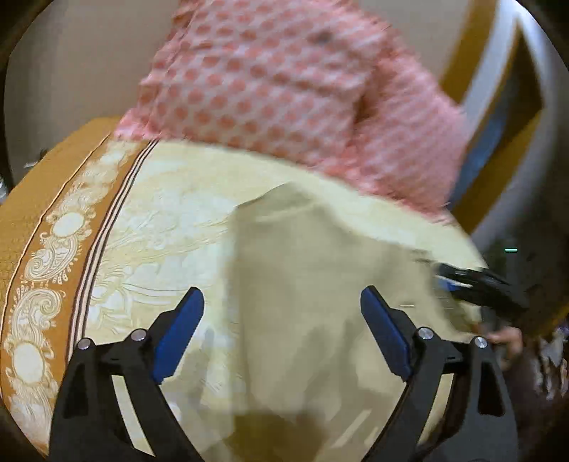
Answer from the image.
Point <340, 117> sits 41.3 cm from the camera.
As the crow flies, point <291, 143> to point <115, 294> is 37.9 cm.
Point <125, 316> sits 12.4 cm from the camera.
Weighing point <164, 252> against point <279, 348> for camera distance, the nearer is point <279, 348>.
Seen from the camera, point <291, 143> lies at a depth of 39.8 cm.
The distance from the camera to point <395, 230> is 38.4 cm.
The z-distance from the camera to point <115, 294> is 13.2 cm.
